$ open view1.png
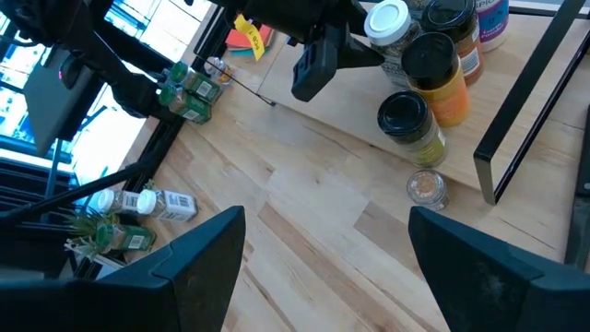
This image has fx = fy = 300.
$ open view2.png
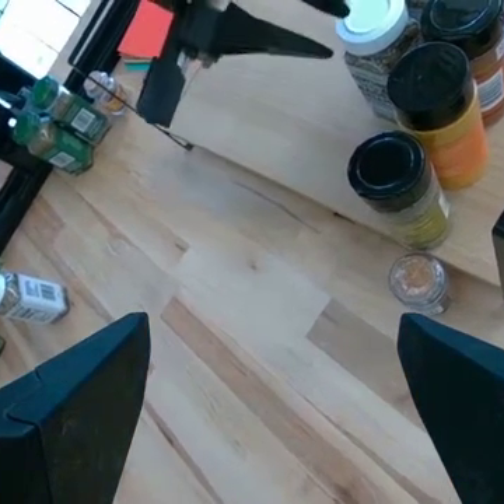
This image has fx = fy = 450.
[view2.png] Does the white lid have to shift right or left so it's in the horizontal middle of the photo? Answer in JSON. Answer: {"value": "left"}
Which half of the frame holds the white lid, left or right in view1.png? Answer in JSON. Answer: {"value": "left"}
